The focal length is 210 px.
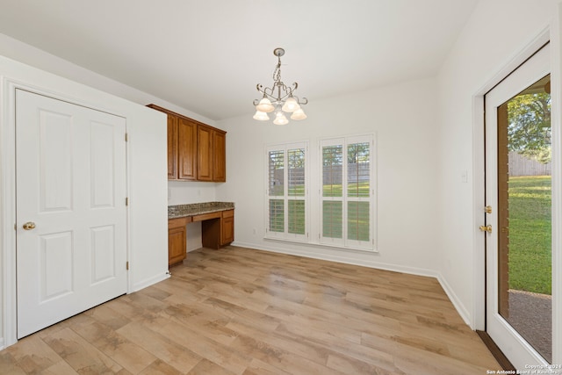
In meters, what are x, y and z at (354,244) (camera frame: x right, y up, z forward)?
(1.21, -0.94, 3.41)

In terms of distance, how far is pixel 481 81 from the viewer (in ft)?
5.49

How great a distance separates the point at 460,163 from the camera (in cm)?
211

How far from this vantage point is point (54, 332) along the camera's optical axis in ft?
6.02

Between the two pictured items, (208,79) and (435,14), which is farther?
(208,79)

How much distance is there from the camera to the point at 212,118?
4.66 metres

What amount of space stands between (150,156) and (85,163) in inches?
28.0

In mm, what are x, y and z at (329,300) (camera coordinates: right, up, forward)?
(551, -1280, 2344)

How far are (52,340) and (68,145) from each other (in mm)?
1719

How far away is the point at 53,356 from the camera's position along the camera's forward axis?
1.57m

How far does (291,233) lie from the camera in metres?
3.97

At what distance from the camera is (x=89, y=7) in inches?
69.1

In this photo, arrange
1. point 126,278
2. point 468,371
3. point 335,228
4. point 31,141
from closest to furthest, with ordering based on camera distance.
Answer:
point 468,371
point 31,141
point 126,278
point 335,228

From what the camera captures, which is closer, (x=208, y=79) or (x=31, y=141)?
(x=31, y=141)

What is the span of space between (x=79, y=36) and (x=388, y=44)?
3197 millimetres

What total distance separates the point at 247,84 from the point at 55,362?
3449 millimetres

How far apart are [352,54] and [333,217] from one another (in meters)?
2.37

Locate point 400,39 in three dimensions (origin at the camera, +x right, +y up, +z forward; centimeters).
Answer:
(124, 154, 215)

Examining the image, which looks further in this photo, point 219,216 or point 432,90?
point 219,216

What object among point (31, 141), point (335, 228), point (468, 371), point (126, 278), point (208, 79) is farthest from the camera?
point (335, 228)

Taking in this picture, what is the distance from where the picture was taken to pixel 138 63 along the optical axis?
2.58 m

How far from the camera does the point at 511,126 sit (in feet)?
4.94

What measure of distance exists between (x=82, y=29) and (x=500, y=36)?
3495 millimetres
